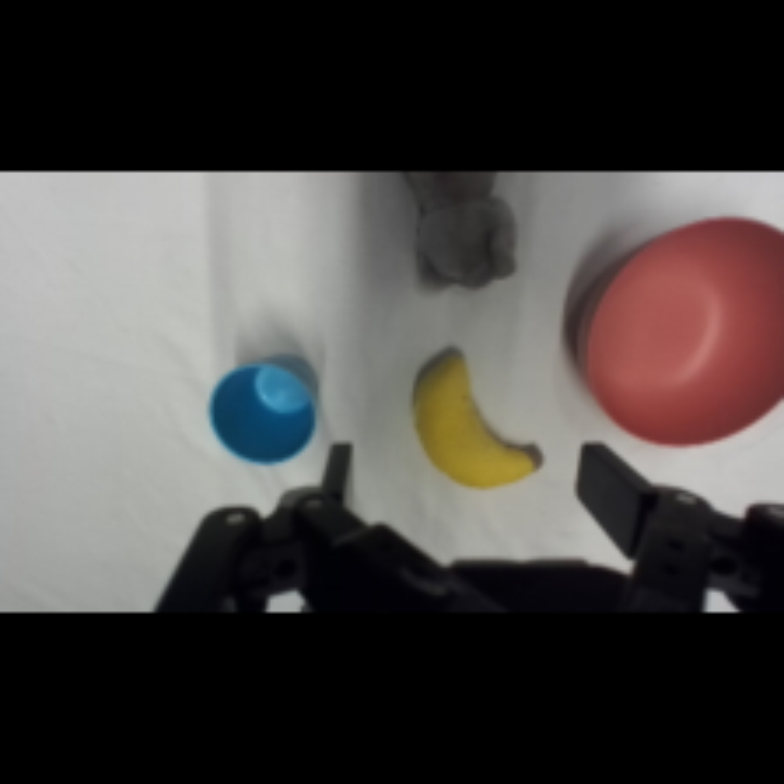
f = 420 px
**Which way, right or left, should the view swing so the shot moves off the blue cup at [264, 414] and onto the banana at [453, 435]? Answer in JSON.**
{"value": "right"}

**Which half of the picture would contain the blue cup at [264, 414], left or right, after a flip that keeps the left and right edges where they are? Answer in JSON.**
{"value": "left"}

